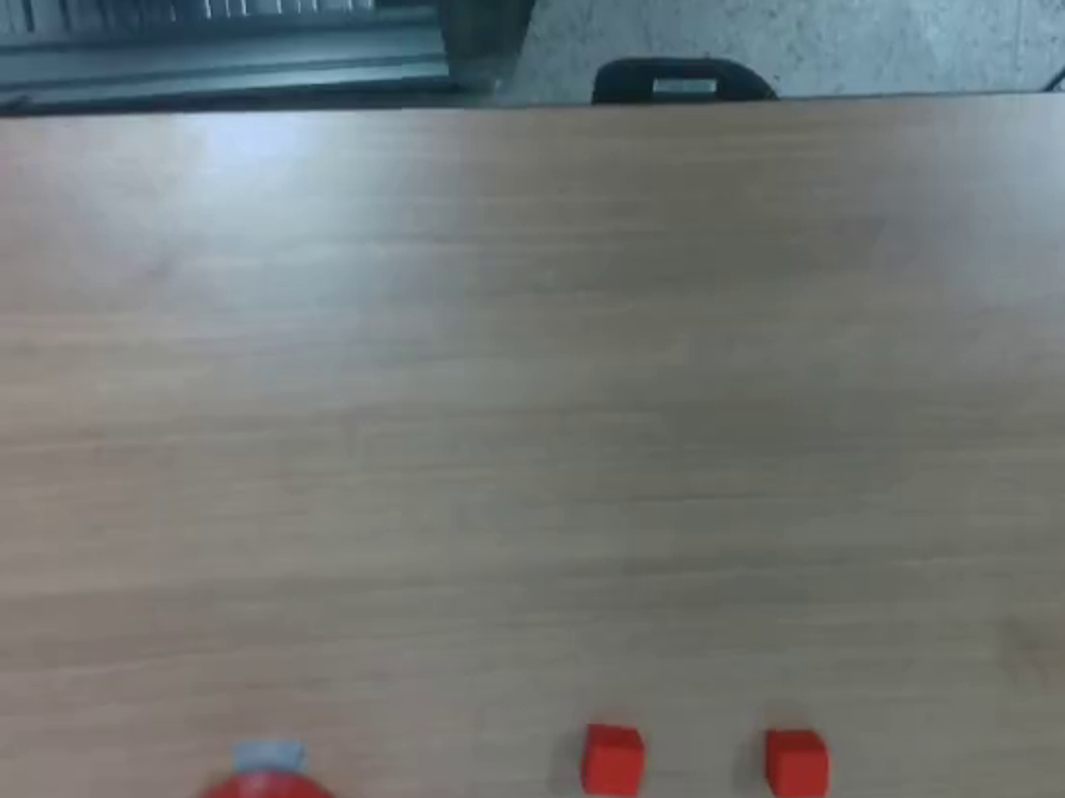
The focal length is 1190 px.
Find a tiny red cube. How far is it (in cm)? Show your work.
Location: (613, 761)
Edges: (609, 794), (616, 726)
Apparent span = sqrt((616 - 609)^2 + (794 - 726)^2) = 68 px
True span ≈ 3.2 cm
Depth = focal length * true span / apparent span = 1190 * 3.2 / 68 = 56.0 cm
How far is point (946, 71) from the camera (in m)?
1.534
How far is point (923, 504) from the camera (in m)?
0.591
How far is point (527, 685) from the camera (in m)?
0.586
